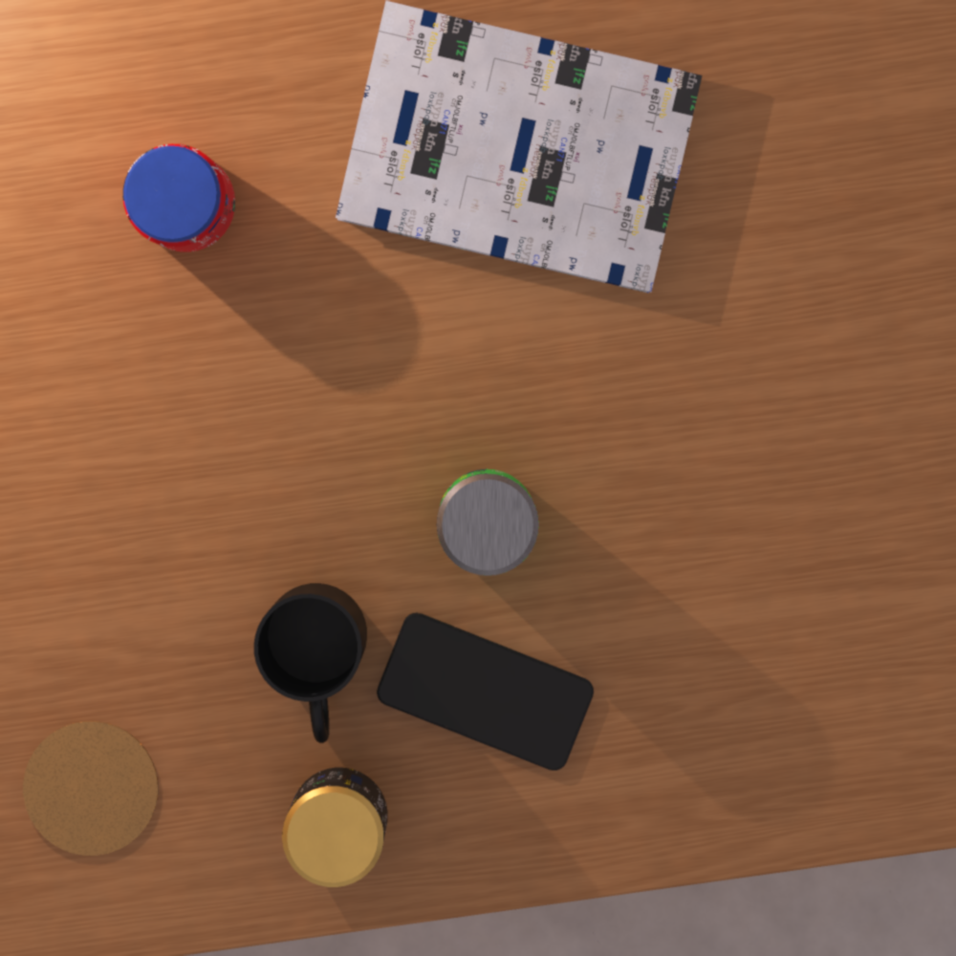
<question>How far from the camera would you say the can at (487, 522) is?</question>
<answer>approx. 2.1 m</answer>
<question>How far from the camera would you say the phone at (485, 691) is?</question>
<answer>approx. 2.2 m</answer>
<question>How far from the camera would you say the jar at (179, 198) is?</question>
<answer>approx. 2.1 m</answer>
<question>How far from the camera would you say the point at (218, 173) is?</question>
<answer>approx. 2.1 m</answer>
